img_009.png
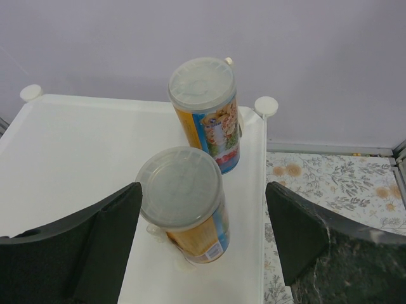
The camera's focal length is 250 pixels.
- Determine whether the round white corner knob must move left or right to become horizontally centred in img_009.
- Right
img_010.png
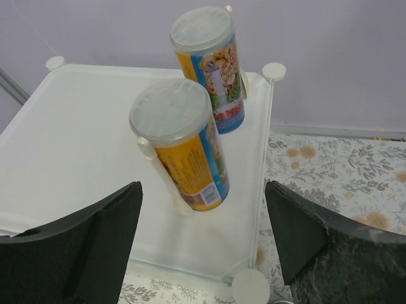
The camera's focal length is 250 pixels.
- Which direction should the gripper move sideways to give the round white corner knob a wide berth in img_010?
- Left
